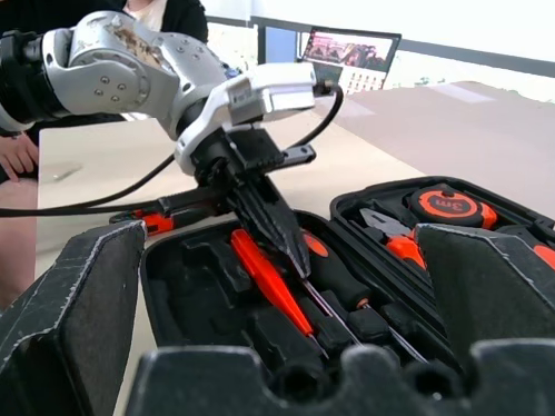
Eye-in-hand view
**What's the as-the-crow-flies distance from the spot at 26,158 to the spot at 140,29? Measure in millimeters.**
742 mm

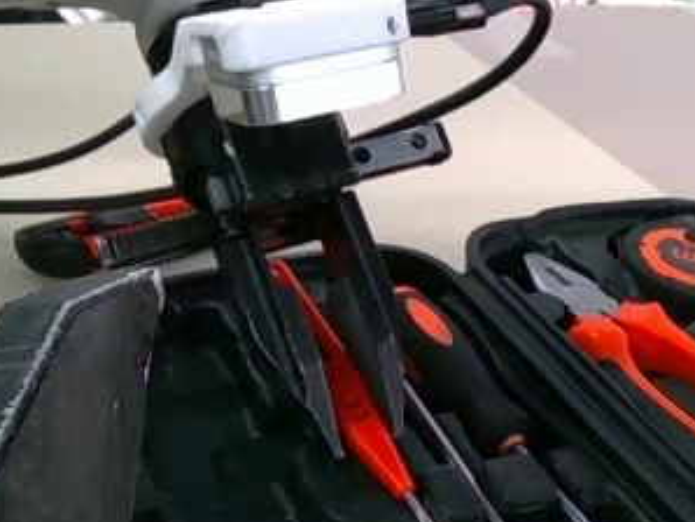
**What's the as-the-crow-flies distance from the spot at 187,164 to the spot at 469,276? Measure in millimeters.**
126 mm

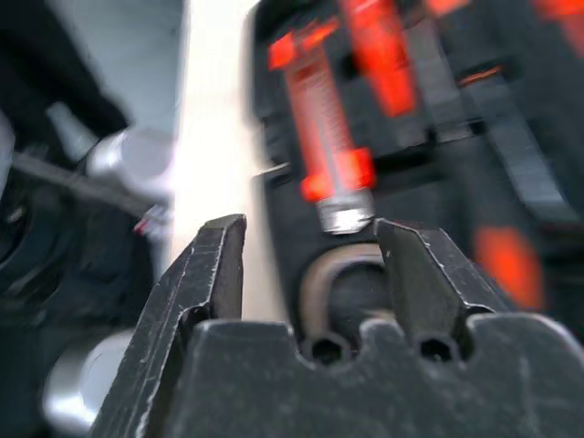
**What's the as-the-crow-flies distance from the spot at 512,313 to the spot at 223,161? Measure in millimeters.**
199 mm

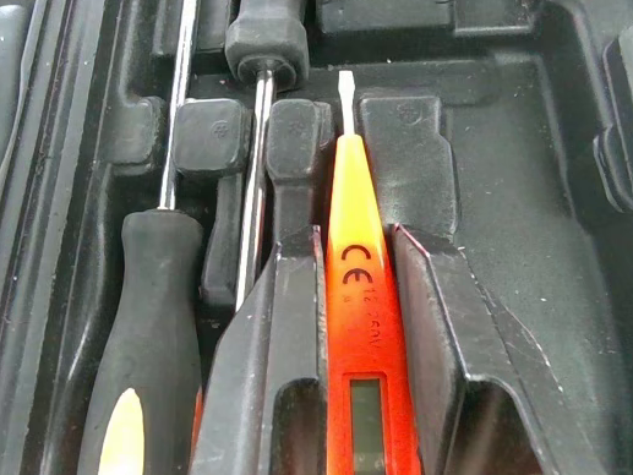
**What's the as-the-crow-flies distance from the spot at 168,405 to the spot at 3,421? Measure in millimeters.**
33 mm

